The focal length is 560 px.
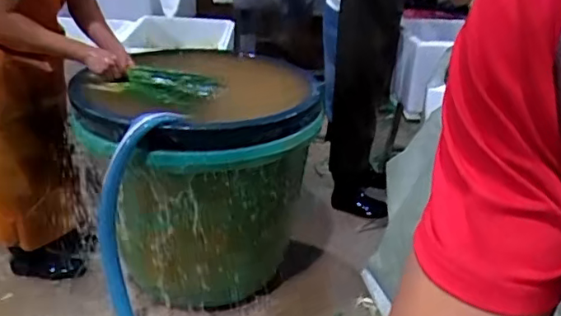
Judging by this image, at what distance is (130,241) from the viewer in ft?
5.331

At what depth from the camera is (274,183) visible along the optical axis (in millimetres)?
1619

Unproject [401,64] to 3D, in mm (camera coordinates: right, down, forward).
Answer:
(479, -368, 2205)

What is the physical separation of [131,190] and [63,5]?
1153 mm

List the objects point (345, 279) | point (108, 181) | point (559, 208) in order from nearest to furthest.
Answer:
point (559, 208), point (108, 181), point (345, 279)

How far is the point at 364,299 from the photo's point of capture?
1894mm

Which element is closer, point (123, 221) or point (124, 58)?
point (123, 221)

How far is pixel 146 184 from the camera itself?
1.535m

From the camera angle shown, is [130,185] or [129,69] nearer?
[130,185]

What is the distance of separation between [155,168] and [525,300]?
4.288 feet

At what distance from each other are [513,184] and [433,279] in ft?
0.217

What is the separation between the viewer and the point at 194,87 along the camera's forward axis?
1.686 metres

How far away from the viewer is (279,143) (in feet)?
5.040

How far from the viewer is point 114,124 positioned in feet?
5.084

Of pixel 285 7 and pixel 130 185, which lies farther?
pixel 285 7

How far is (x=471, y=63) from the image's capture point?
0.973 feet

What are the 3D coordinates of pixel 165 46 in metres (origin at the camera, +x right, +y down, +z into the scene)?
(-0.448, -0.435, 2.200)

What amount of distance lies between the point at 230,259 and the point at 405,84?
99.0 cm

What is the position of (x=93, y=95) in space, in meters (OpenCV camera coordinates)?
(-0.545, -0.182, 1.644)

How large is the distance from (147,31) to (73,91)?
0.599 meters

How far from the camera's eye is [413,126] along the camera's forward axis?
2809mm

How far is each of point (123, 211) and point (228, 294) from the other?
49.5 centimetres

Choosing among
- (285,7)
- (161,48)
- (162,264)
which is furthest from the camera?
(285,7)
